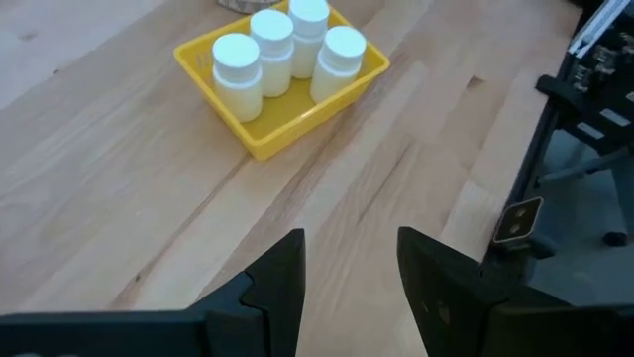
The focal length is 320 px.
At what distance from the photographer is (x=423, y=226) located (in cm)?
29.4

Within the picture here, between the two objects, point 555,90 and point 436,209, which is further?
point 555,90

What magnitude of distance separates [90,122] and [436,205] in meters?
0.323

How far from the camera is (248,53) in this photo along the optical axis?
0.246m

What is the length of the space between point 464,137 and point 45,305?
0.391m

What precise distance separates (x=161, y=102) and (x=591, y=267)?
1.611m

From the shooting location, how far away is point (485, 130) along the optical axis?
1.157 feet

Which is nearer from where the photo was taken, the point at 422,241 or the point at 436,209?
the point at 422,241

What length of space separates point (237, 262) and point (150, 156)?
121mm

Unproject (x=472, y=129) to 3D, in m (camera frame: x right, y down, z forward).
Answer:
(0.167, -0.057, 0.350)

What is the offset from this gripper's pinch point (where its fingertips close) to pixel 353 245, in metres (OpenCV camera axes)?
(0.019, 0.036, 0.166)

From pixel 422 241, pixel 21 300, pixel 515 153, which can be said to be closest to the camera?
pixel 422 241

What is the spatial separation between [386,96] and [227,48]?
0.177m

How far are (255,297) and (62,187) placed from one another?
274mm

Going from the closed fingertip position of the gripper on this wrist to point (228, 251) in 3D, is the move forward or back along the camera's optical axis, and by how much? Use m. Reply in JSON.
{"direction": "forward", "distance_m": 0.147}

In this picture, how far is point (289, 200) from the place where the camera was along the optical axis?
0.282 metres

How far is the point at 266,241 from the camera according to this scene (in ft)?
0.869

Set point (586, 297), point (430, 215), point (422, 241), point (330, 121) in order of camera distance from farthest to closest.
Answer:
1. point (586, 297)
2. point (330, 121)
3. point (430, 215)
4. point (422, 241)

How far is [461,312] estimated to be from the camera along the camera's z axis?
0.067 m

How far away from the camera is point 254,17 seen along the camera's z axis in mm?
260

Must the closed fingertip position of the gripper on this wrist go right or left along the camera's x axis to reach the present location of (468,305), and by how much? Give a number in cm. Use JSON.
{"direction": "right", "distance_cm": 2.0}

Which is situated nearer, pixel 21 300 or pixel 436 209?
pixel 21 300

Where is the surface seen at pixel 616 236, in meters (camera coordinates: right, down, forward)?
(1.221, 0.225, 1.306)

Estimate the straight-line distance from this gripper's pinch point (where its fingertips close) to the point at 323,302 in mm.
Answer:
163

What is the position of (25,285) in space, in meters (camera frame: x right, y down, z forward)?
(-0.208, 0.073, 0.224)

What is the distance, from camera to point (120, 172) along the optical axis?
0.877 ft

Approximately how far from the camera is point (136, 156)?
0.275m
